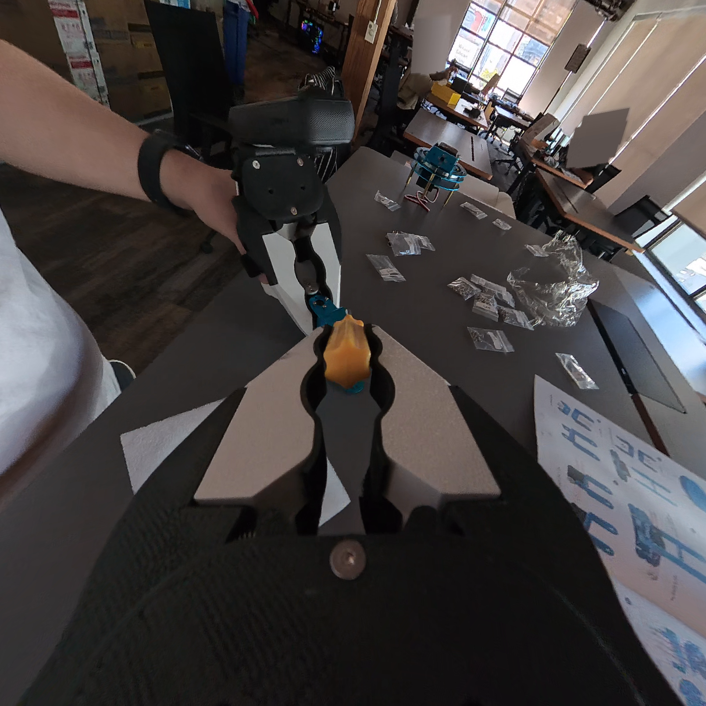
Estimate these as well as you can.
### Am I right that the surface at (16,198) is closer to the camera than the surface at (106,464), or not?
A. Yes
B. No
B

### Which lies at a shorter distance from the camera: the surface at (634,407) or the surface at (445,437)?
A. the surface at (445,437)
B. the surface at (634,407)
A

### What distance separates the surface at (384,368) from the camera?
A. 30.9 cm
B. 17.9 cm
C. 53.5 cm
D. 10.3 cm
D

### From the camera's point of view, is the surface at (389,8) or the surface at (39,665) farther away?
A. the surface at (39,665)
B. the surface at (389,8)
B

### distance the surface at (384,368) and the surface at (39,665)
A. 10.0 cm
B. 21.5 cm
B

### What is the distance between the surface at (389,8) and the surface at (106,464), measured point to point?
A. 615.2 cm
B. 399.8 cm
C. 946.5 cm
B

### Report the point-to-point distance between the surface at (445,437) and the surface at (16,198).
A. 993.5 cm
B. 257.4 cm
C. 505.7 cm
B

